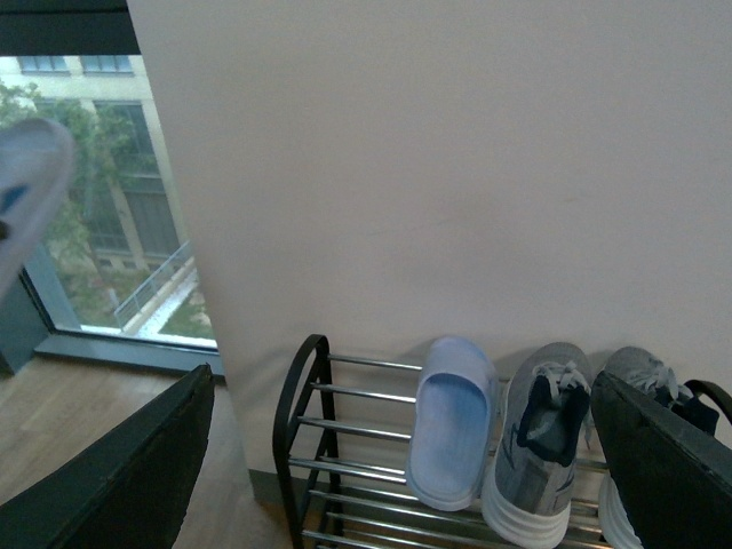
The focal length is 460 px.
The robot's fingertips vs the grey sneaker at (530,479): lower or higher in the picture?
higher
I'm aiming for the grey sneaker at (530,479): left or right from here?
right
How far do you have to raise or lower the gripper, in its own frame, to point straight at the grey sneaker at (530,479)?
down by 27.5 centimeters
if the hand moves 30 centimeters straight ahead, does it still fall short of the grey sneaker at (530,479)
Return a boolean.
false
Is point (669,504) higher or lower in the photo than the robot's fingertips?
lower
